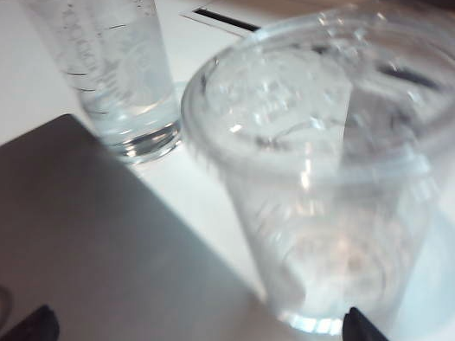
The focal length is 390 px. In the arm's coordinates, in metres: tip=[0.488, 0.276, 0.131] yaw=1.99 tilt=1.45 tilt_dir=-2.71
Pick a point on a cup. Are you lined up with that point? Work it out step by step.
Cup: pixel (92, 11)
Going straight down, the gripper lands: below the image
Offset right in the image ≈ -0.078 m
Offset up in the image ≈ 0.185 m
Image right, in the arm's axes = (cos(yaw), sin(yaw)) = (cos(1.99), sin(1.99)) = (-0.407, 0.913)
Image up, in the arm's axes = (-sin(yaw), cos(yaw)) = (-0.913, -0.407)
Move = offset right × image right + offset up × image up = -0.078 × (-0.407, 0.913) + 0.185 × (-0.913, -0.407) = (-0.137, -0.147) m
Goal = tip + move = (0.488, 0.276) + (-0.137, -0.147) = (0.351, 0.129) m
Distance to move = √((-0.137)² + (-0.147)²) = 0.201 m
Lined up (within 0.02 m)? 0.201 ≥ 0.02, so no
